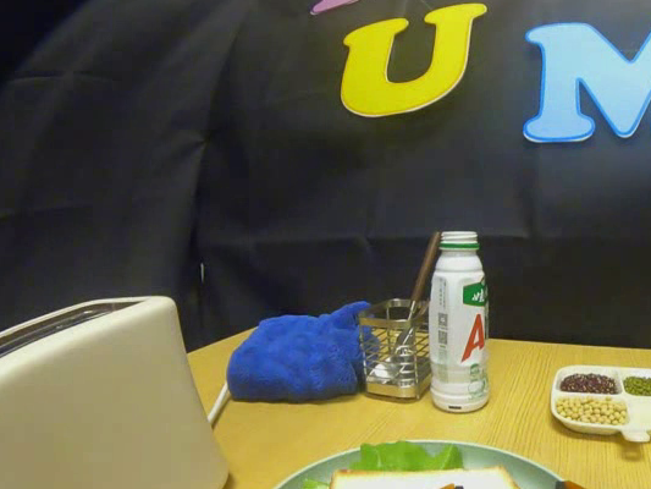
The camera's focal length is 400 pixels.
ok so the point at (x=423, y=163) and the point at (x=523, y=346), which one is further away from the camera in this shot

The point at (x=423, y=163)

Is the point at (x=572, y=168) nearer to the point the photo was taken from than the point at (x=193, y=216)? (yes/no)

Yes

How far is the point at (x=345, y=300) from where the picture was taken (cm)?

79.8 cm

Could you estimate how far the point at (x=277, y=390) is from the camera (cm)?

44.7 cm

